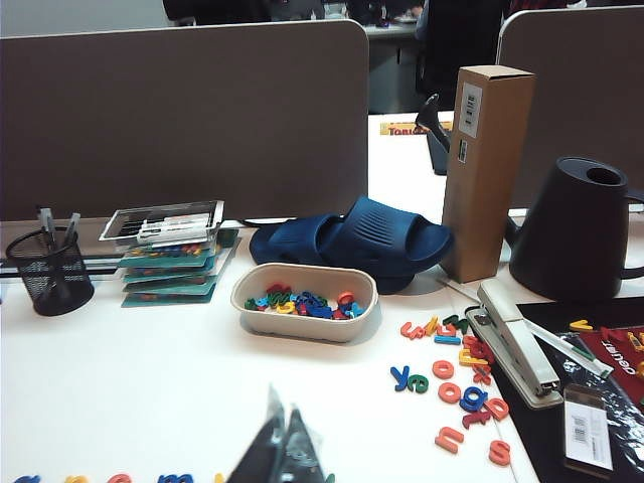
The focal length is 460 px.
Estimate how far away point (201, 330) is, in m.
0.618
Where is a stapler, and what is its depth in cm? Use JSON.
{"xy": [497, 321], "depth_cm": 54.0}
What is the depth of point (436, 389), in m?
0.515
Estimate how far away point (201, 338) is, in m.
0.604
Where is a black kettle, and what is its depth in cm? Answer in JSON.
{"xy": [569, 244], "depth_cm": 61.0}
